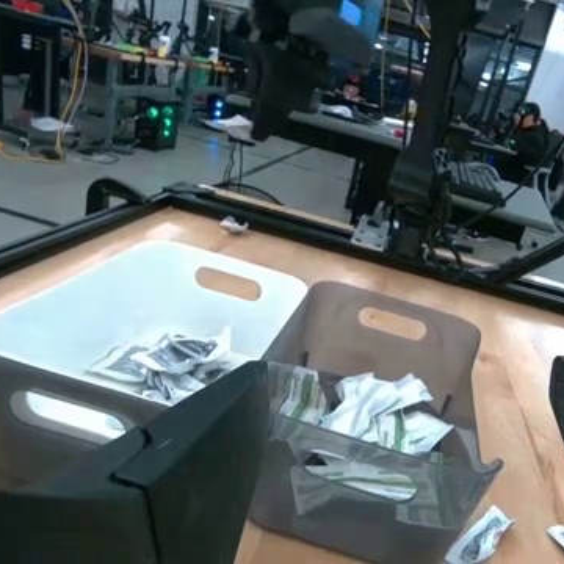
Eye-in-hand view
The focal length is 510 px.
For a person standing where the camera is and facing the same way, which hand, right or left, is nearer to the white bin @ [138, 296]? Answer: left
If horizontal pixel positions are counted from the image's left edge, is the white packet @ [489, 525]'s value larger or smaller than the gripper's? Answer: larger
If someone accidentally deleted half the image and the white packet @ [489, 525] vanished, which half went, left or right? Answer: right
